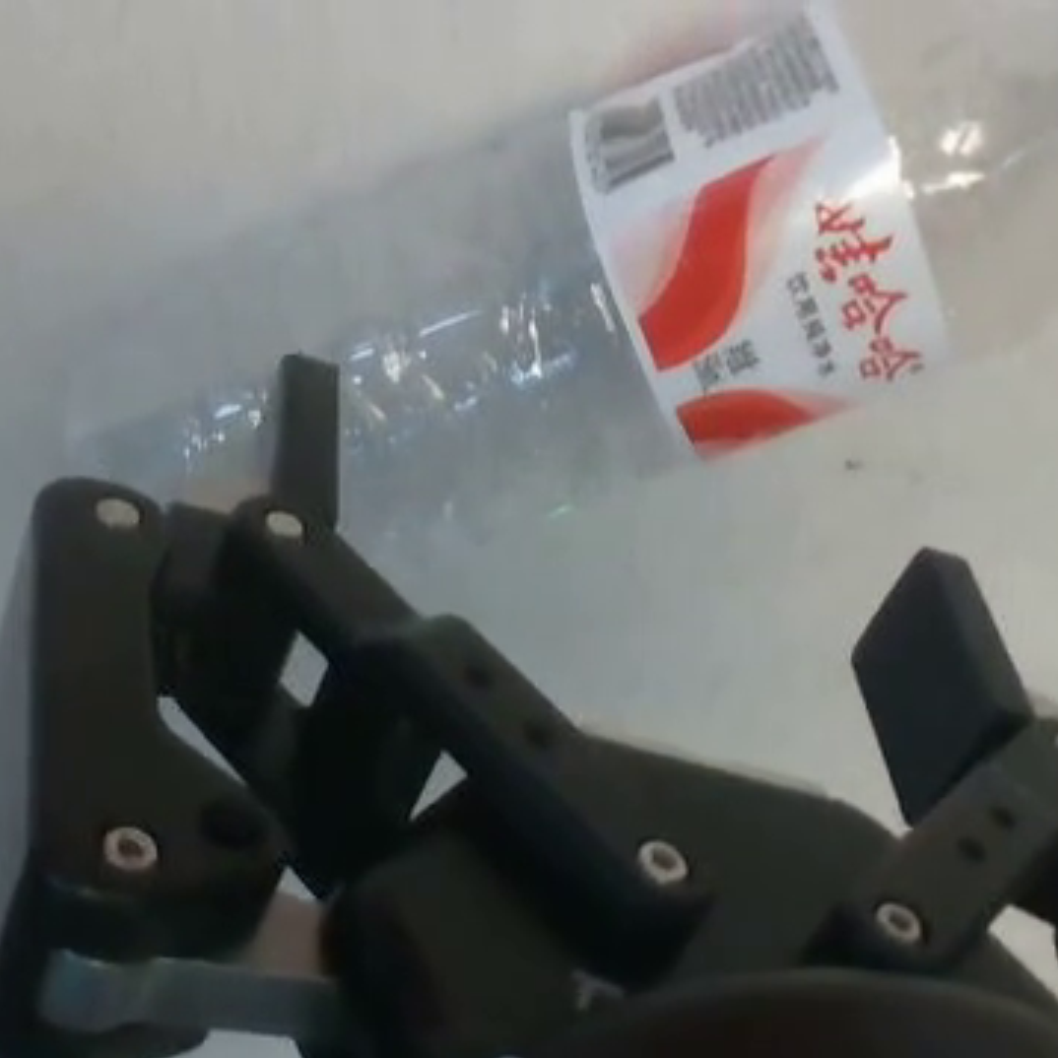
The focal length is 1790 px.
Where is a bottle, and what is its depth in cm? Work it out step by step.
Location: (752, 264)
Edges: (647, 84), (786, 430)
Span in pixels = √((786 - 647)² + (430 - 84)²) = 373 px
Physical span ≈ 6.5 cm
Distance = focal length × physical span / span in pixels = 1790 × 6.5 / 373 = 31.2 cm
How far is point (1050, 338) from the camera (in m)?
0.38
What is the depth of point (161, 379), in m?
0.38
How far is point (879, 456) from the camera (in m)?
0.40
